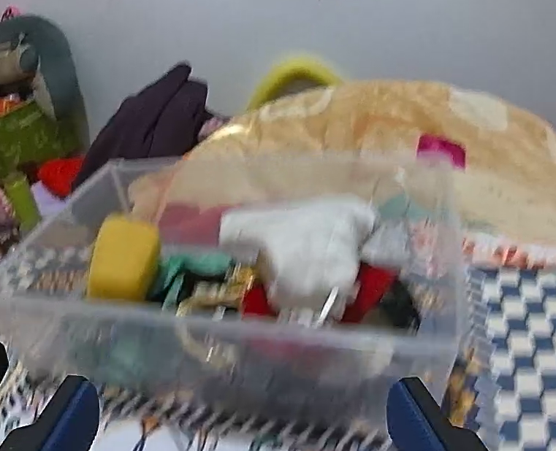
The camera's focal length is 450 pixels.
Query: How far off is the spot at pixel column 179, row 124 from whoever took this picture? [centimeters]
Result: Looks like 93.6 cm.
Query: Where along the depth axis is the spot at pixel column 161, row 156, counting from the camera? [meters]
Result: Close to 0.875 m.
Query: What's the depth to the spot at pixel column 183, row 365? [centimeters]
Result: 20.3 cm or so.
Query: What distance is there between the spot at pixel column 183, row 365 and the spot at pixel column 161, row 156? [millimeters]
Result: 727 mm or so.
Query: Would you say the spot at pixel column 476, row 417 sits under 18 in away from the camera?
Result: yes
